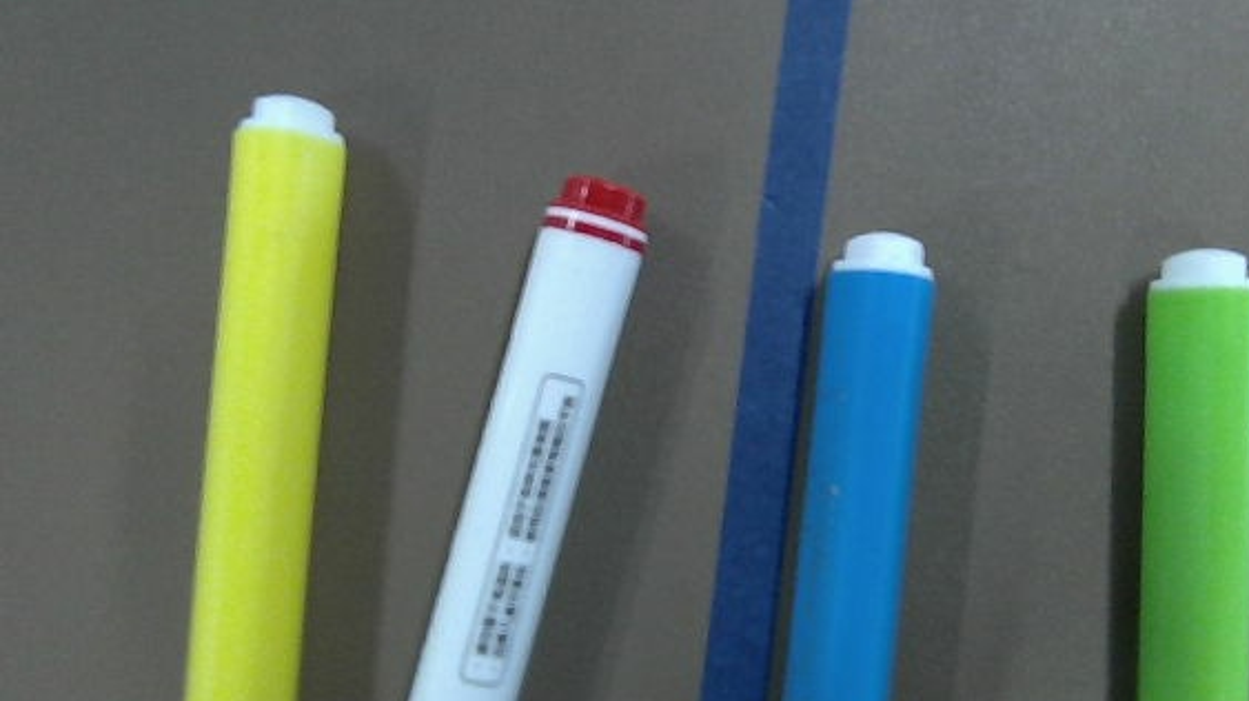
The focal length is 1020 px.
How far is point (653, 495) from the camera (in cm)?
15.8
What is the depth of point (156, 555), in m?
0.158
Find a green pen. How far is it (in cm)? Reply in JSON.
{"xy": [1201, 555], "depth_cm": 14.6}
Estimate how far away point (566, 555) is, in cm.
15.8
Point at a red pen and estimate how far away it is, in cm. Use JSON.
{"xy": [522, 580], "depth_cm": 14.3}
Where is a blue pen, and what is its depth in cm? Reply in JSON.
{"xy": [855, 533], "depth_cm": 14.4}
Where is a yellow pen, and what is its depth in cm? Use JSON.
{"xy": [260, 469], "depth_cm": 14.7}
